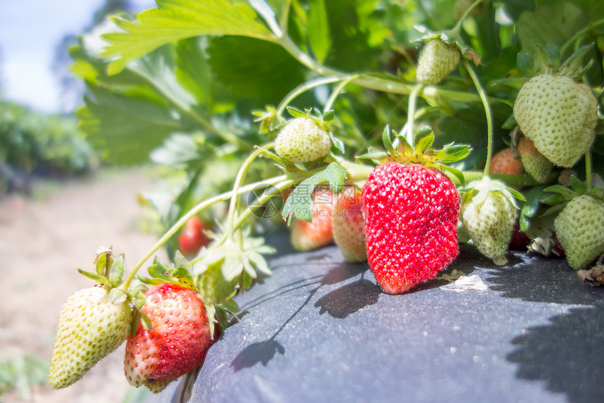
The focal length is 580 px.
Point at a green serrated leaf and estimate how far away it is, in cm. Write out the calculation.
Position in the image: (307, 189)
Edges: (283, 218), (341, 166)
Size in pixels = sqrt((341 - 283)**2 + (218 - 166)**2) = 78 px
True size ~ 2.5 cm
Depth = focal length * true size / size in pixels = 580 * 2.5 / 78 = 18.6 cm
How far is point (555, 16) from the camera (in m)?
0.211
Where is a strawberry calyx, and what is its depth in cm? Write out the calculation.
Position in the image: (418, 152)
Edges: (370, 148), (464, 157)
Size in pixels = sqrt((464 - 370)**2 + (157 - 148)**2) = 94 px
True size ~ 3.2 cm
Depth = focal length * true size / size in pixels = 580 * 3.2 / 94 = 19.7 cm
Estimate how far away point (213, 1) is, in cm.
22.7
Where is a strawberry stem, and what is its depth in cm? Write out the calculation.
Position in the image: (191, 214)
Edges: (119, 286), (284, 175)
Size in pixels = sqrt((284 - 119)**2 + (286 - 175)**2) = 199 px
True size ~ 6.8 cm
Depth = focal length * true size / size in pixels = 580 * 6.8 / 199 = 19.8 cm
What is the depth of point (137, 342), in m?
0.191
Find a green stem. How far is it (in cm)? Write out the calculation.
Position in the image: (373, 79)
Edges: (277, 41), (504, 100)
Size in pixels = sqrt((504 - 277)**2 + (100 - 41)**2) = 235 px
True size ~ 9.5 cm
Depth = focal length * true size / size in pixels = 580 * 9.5 / 235 = 23.4 cm
